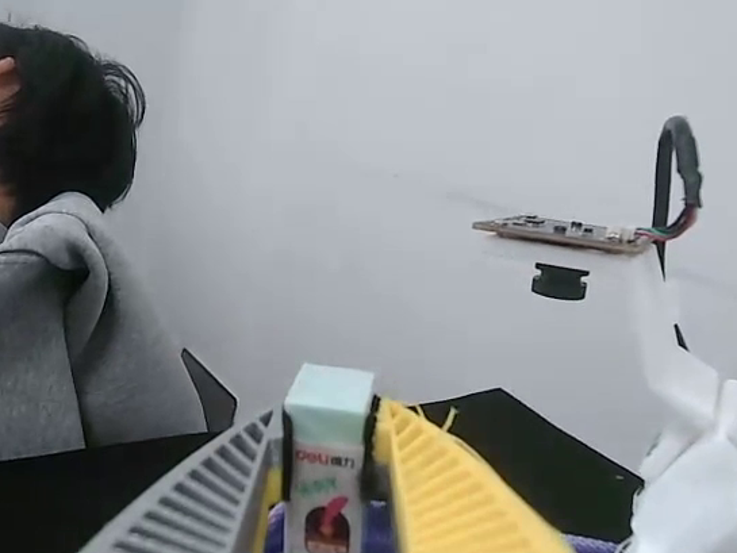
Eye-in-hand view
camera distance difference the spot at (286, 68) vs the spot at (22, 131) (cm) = 54.3
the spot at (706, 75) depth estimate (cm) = 60.1
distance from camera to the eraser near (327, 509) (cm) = 12.0
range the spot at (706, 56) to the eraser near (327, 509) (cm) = 63.6
